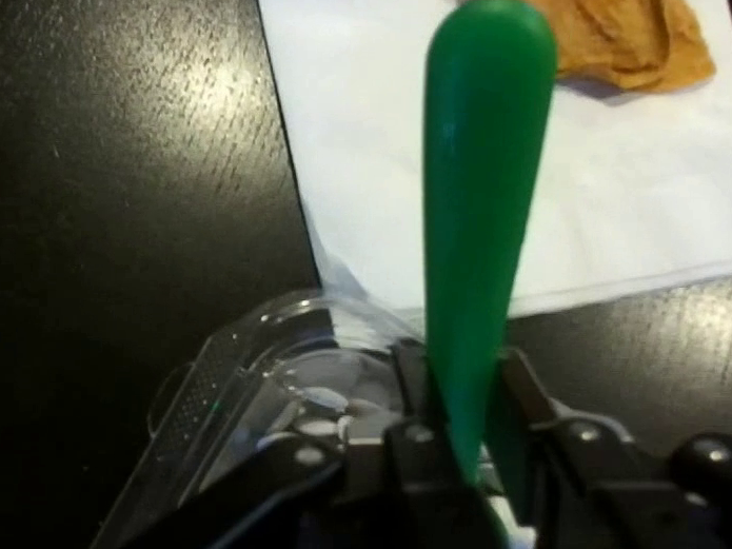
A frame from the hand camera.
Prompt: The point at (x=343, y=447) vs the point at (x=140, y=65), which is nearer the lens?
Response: point at (x=343, y=447)

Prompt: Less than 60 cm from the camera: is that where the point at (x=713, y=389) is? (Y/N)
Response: Y.

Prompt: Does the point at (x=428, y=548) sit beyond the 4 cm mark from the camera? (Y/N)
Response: Y.

